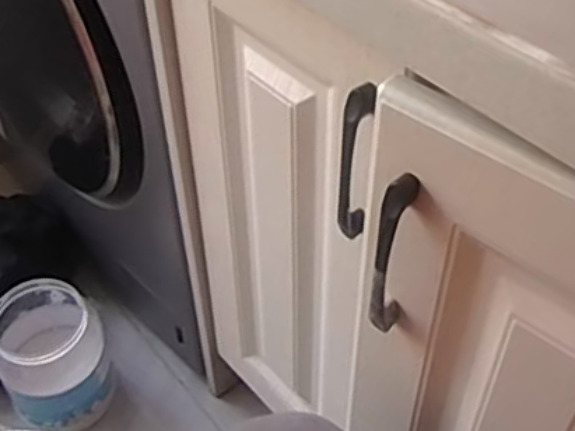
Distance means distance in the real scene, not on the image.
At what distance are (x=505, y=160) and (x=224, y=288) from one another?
0.53 m

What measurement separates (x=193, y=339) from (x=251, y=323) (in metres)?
0.17

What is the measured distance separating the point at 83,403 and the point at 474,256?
683 mm

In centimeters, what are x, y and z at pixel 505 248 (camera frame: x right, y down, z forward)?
(11.4, 1.7, 41.2)

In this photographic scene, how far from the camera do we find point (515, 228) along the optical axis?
0.40m

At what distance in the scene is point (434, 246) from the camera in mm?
444

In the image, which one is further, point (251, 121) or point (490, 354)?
point (251, 121)

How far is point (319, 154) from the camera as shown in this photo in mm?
575

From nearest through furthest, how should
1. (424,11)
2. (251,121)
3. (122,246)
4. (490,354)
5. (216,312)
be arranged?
(424,11) < (490,354) < (251,121) < (216,312) < (122,246)

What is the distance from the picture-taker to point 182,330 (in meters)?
1.01

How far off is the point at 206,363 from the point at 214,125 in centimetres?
41.2

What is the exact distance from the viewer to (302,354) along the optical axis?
763 mm

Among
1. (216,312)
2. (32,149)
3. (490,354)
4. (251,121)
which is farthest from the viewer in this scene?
(32,149)

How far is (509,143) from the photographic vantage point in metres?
0.38

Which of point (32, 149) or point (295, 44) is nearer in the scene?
point (295, 44)

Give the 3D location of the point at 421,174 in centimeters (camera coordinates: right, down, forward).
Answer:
(7.2, -2.2, 42.4)

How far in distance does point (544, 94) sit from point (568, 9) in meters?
0.04

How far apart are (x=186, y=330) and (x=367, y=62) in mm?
628

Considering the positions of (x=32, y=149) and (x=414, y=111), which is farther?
(x=32, y=149)

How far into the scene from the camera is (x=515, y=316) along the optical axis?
0.44 meters

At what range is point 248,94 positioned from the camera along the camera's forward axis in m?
0.61

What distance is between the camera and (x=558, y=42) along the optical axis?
331 mm

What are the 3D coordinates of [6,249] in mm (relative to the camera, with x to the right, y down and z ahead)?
(-368, 45, 1007)
